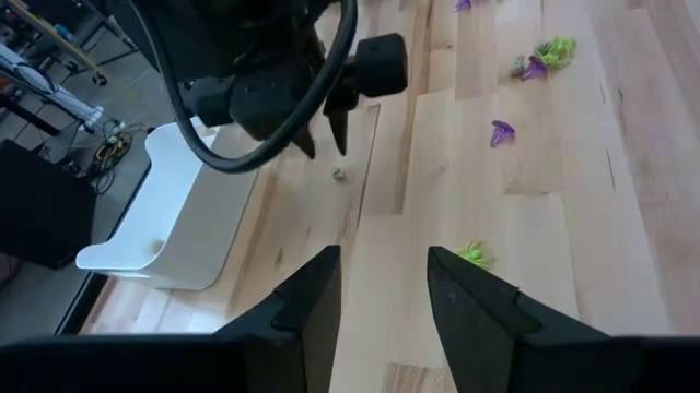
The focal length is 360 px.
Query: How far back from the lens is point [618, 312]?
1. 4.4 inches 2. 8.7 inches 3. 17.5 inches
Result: 2.
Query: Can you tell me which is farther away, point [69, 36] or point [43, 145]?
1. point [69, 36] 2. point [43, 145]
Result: 1.
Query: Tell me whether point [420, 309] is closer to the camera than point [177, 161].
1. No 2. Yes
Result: 2.
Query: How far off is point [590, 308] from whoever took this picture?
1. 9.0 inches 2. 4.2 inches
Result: 1.
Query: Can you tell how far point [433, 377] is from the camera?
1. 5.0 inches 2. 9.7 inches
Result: 2.
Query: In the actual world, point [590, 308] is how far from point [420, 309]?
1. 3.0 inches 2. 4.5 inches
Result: 2.
